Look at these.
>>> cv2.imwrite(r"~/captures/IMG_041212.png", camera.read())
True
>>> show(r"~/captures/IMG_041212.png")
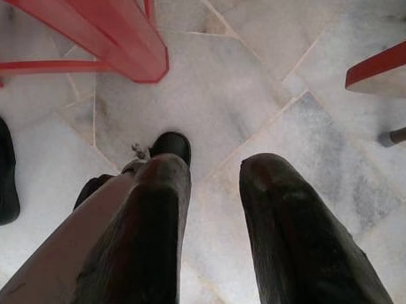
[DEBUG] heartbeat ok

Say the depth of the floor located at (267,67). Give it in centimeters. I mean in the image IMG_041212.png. The camera is 64.2 centimetres from the floor located at (267,67).
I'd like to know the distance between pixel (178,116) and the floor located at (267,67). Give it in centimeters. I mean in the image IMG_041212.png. Estimated: 18.2 centimetres.
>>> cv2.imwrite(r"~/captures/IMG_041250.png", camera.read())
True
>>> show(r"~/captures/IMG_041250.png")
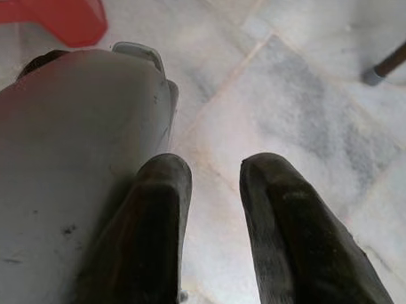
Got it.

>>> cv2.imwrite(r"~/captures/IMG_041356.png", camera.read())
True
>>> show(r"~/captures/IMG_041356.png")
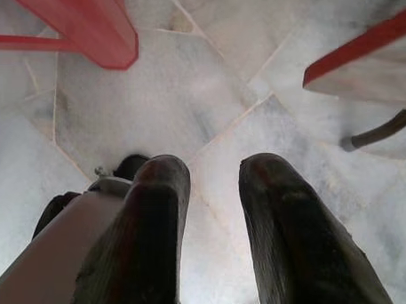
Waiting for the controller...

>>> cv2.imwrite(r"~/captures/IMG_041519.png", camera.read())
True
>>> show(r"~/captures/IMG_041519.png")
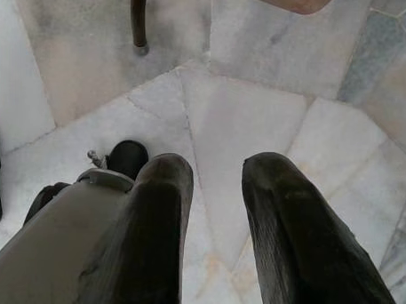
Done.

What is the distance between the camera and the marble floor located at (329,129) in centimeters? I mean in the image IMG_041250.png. 56.8 centimetres.
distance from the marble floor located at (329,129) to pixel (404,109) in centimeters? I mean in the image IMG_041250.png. They're about 12.5 centimetres apart.
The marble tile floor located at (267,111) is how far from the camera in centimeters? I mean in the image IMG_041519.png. Somewhere near 66.2 centimetres.
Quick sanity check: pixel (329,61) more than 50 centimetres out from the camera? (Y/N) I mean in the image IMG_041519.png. Y
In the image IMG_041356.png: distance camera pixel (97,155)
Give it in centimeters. It's roughly 62.7 centimetres from the lens.
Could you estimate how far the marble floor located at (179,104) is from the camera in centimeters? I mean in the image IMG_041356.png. 63.6 centimetres, roughly.
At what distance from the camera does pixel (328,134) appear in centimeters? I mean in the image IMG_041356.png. 66.6 centimetres from the camera.
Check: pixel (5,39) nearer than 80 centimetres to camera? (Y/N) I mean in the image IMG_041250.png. Y
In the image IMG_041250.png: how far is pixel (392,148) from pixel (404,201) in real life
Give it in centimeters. I get 8.5 centimetres.
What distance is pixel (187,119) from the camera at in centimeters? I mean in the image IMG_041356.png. That's 63.9 centimetres.
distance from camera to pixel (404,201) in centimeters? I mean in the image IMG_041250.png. Roughly 57.7 centimetres.
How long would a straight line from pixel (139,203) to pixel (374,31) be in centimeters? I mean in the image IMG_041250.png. Approximately 60.8 centimetres.
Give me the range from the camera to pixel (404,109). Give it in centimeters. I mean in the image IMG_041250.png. 57.5 centimetres.
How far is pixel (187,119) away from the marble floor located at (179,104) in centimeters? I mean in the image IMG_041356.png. Roughly 3.0 centimetres.
